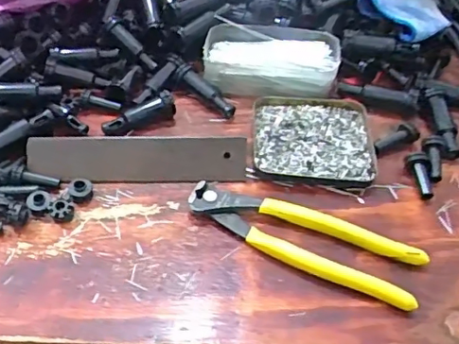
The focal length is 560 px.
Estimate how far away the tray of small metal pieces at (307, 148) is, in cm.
47.0
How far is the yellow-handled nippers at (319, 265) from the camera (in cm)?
39.8
